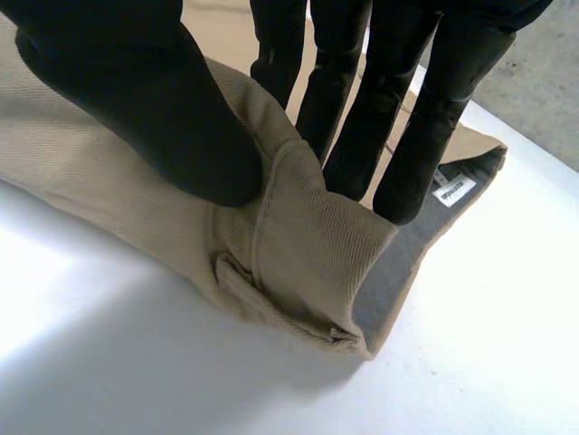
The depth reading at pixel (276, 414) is 12.5 cm.
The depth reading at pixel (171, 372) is 12.0 cm.
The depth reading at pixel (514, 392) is 17.8 cm.
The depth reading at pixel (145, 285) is 13.7 cm.
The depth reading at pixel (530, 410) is 17.4 cm.
